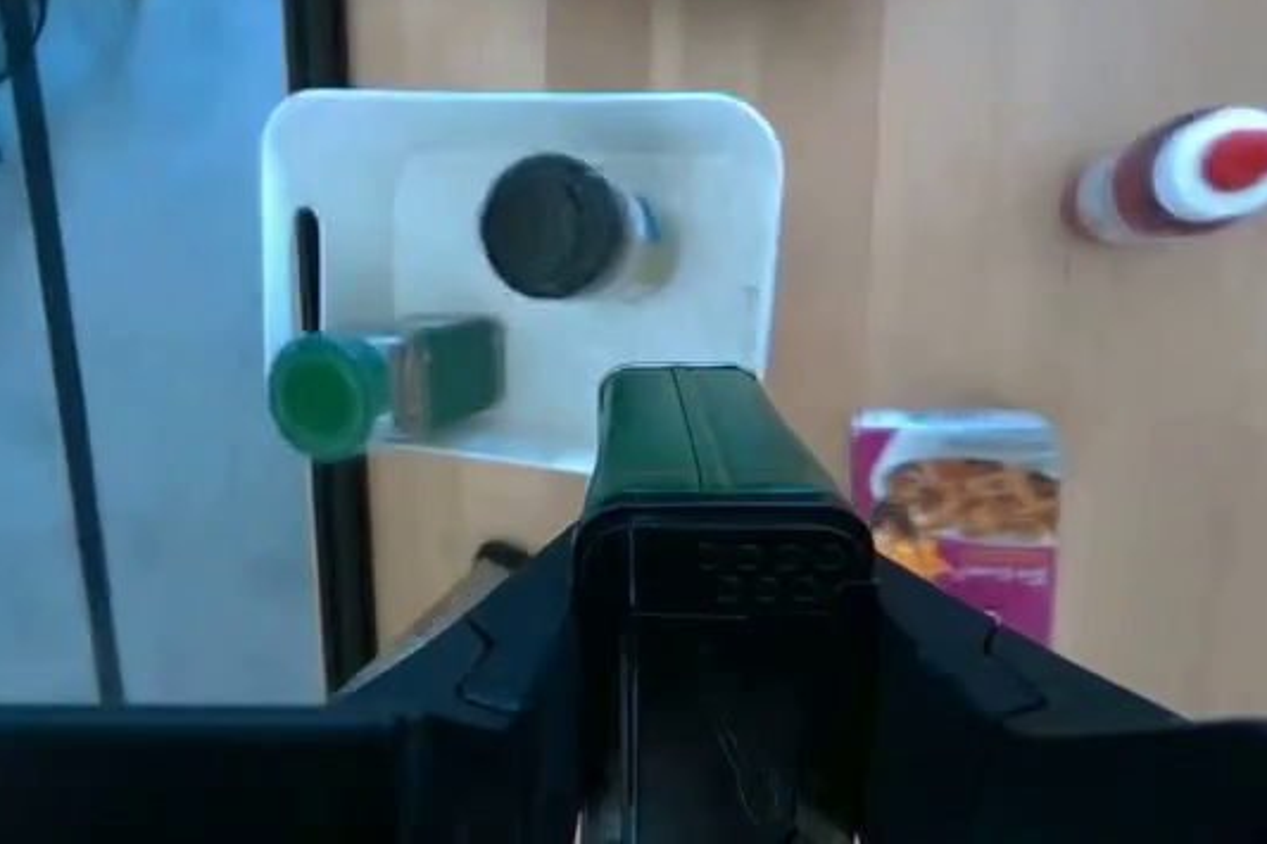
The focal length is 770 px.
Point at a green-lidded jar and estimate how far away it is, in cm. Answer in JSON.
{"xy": [367, 388], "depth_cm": 26.3}
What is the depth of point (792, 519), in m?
0.08
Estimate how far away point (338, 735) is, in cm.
3.5
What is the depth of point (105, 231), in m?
1.47
